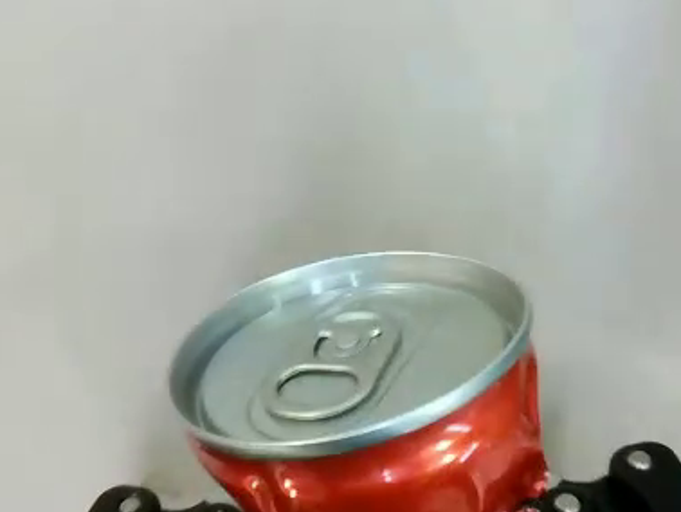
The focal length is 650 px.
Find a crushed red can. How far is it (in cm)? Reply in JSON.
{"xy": [355, 395], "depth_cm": 10.9}
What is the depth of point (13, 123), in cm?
17.4
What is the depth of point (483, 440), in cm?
10.3
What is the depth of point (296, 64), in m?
0.167
